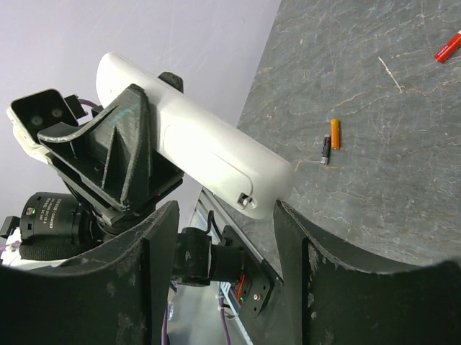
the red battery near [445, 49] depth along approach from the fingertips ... 7 in
